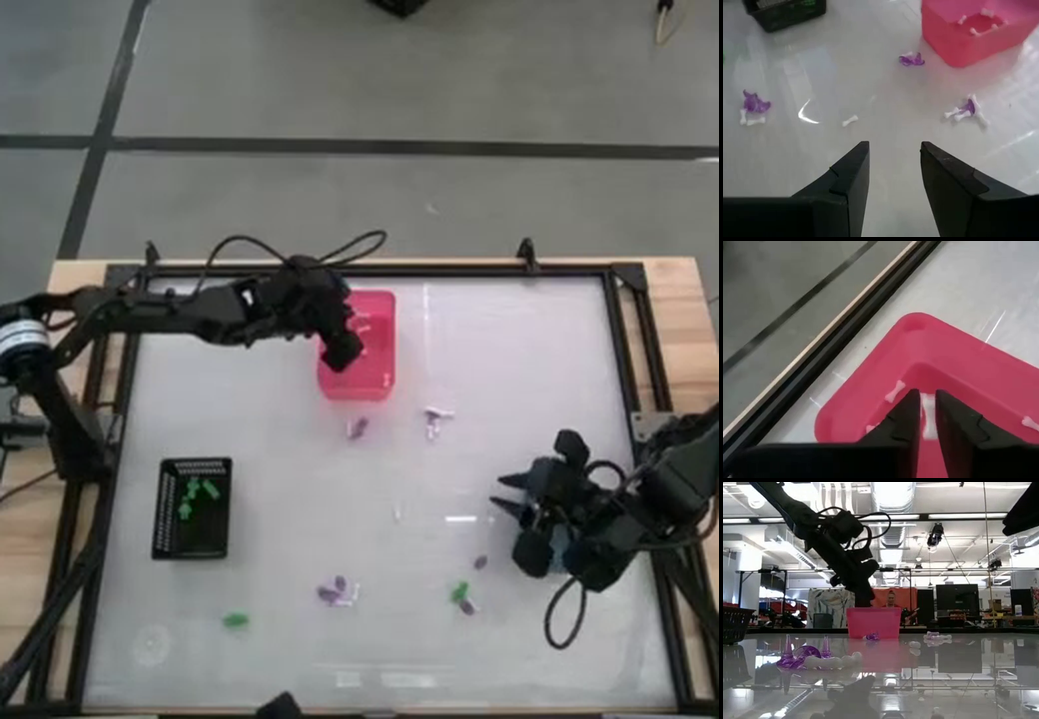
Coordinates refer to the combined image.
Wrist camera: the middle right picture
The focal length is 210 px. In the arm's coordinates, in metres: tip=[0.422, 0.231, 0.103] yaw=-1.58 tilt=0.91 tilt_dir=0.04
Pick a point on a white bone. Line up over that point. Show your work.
White bone: at (930, 417)
Where the gripper would land: (927, 440)
Offset right in the image ≈ 0.004 m
Offset up in the image ≈ 0.021 m
Image right, in the arm's axes = (cos(yaw), sin(yaw)) = (cos(-1.58), sin(-1.58)) = (-0.009, -1.000)
Image up, in the arm's axes = (-sin(yaw), cos(yaw)) = (1.000, -0.009)
Move = offset right × image right + offset up × image up = 0.004 × (-0.009, -1.000) + 0.021 × (1.000, -0.009) = (0.021, -0.004) m
Target = tip + move = (0.422, 0.231) + (0.021, -0.004) = (0.443, 0.227) m
Distance to move = √(0.021² + (-0.004)²) = 0.021 m
Already lined up (within 0.02 m)? 0.021 ≥ 0.02, so no
